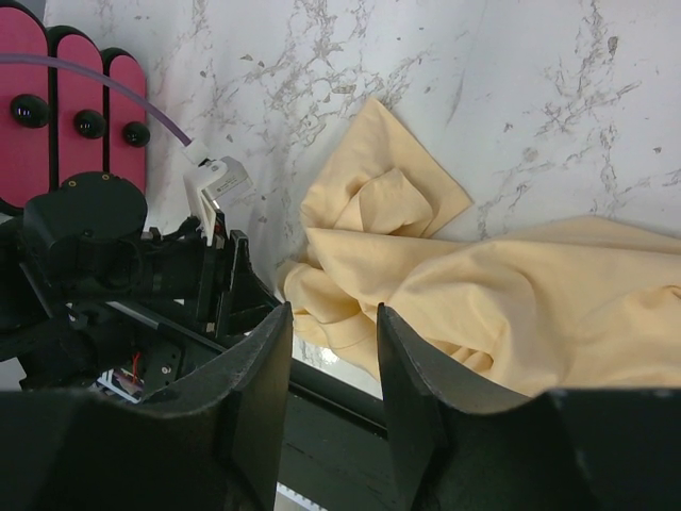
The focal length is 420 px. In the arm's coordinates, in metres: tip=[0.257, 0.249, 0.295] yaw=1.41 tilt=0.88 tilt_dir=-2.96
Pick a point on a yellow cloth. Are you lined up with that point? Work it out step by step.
Yellow cloth: at (568, 303)
Going straight down, the gripper lands at: (429, 269)
Offset right in the image: about 0.108 m
Offset up in the image: about -0.029 m
Image right, in the arm's axes = (cos(yaw), sin(yaw)) = (cos(1.41), sin(1.41)) = (0.160, 0.987)
Image up, in the arm's axes = (-sin(yaw), cos(yaw)) = (-0.987, 0.160)
Move = offset right * image right + offset up * image up = 0.108 * (0.160, 0.987) + (-0.029) * (-0.987, 0.160) = (0.046, 0.102) m
Goal = tip + move = (0.257, 0.249) + (0.046, 0.102) = (0.303, 0.351) m
Length of the move = sqrt(0.046^2 + 0.102^2) = 0.112 m
Lined up (within 0.02 m)? 0.112 >= 0.02, so no
